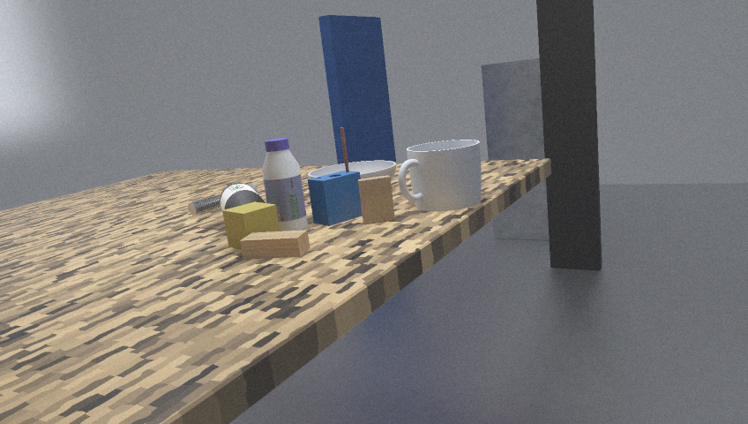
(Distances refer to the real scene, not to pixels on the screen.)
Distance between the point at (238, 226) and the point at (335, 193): 13.8 cm
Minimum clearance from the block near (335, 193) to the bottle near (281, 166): 0.9 cm
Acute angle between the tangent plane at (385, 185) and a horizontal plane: 90°
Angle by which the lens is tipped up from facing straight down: 77°
